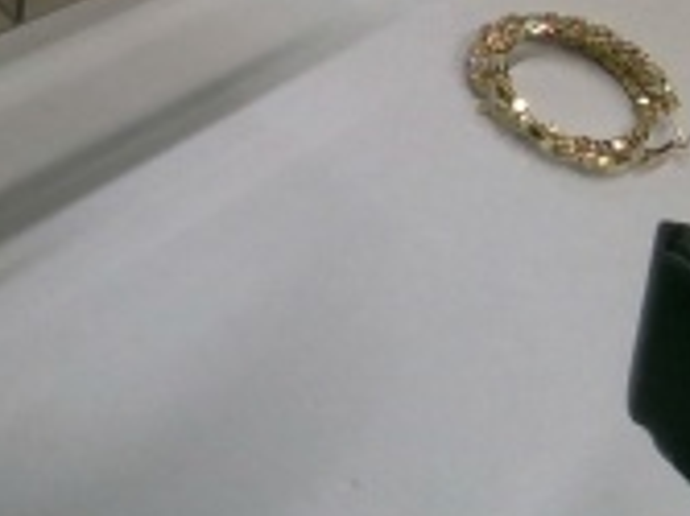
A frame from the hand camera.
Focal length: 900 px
viewer distance to the point at (283,63) = 196 mm
less depth (the point at (146,229) vs the point at (609,224)) = the point at (146,229)
nearest pick (the point at (427,117), the point at (287,414)) = the point at (287,414)
